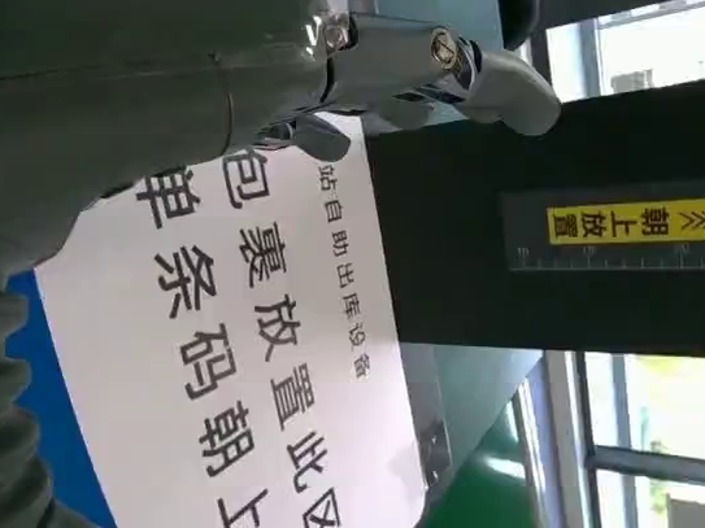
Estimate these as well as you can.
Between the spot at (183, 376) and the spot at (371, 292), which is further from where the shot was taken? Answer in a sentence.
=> The farther one is the spot at (371, 292).
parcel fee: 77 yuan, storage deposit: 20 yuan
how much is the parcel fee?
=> 77 yuan
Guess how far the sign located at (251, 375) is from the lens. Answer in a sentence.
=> I'd say 27.2 centimeters.
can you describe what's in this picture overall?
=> a grey robotic hand reaches in from the upper left, over a white board printed with large dark chinese characters. to the right there's a black panel with a yellow label and ruler-like markings, and bright windows sit behind it. the view looks turned on its side, with a bit of green surface near the bottom.
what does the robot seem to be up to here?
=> it seems to be working at a self-service parcel checkout station, though no parcel is in view.
